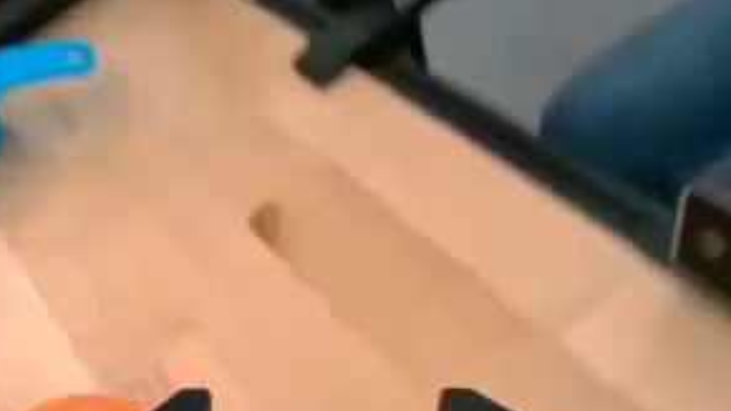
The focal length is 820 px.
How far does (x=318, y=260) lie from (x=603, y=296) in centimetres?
11.0

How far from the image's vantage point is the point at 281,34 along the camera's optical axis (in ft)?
1.457

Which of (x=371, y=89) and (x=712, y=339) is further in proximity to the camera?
(x=371, y=89)

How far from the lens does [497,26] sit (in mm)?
1587

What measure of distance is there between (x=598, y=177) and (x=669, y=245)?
0.041 metres

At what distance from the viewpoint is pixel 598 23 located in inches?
59.48

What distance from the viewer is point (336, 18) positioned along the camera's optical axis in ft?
1.402

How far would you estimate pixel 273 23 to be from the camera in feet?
1.482

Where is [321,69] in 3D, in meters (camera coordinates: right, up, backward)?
(-0.023, 0.065, -0.406)

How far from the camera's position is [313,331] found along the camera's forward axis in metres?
0.314

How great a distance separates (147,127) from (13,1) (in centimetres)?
16.6

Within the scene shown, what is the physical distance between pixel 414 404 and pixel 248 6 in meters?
0.273

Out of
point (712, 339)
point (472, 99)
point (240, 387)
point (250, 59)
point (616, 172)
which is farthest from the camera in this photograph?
point (250, 59)

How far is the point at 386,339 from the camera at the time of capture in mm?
303

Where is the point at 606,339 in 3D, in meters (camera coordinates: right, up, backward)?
(0.079, -0.045, -0.281)

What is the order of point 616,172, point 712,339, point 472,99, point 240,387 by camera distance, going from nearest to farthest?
point 712,339, point 240,387, point 616,172, point 472,99

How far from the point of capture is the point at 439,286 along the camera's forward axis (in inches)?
12.31

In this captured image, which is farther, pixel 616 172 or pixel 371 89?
pixel 371 89

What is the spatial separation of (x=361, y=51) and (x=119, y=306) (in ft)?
0.553

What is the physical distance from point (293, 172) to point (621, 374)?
16.9 centimetres

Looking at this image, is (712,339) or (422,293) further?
(422,293)

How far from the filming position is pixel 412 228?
13.13 inches

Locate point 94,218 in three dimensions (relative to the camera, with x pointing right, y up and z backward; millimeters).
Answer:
(-135, -6, -393)
